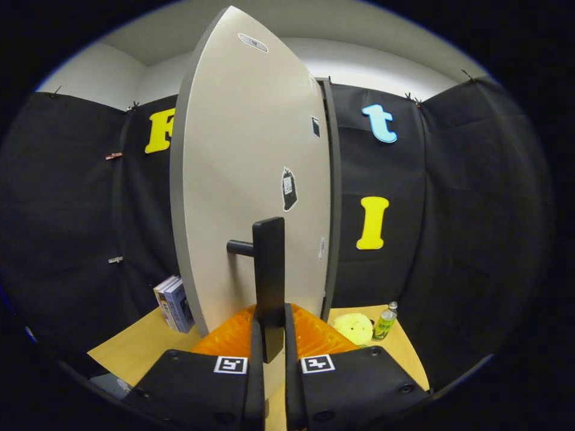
farther one between the bottle at pixel [384, 321] and the spot at pixel [226, 363]	The bottle at pixel [384, 321].
est. distance the spot at pixel [226, 363] to the bottle at pixel [384, 321]	62.0cm.
the yellow toy at pixel [354, 328] distance from lens	53.3cm.
lens-to-spot at pixel [124, 245] distance	81.5cm.
